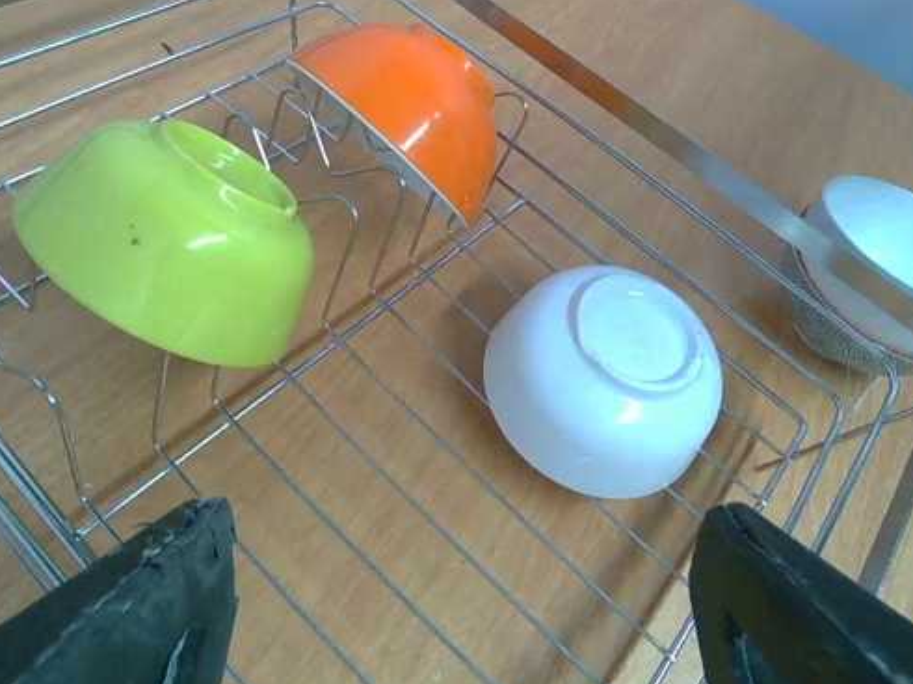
The white bowl at (603, 368) lies at roughly 11.9 inches from the camera.
The lime-yellow bowl at (157, 223) lies at roughly 9.5 inches from the camera.
The rack lies at roughly 12.1 inches from the camera.
For the lime-yellow bowl at (157, 223), the width is 4.0 inches.
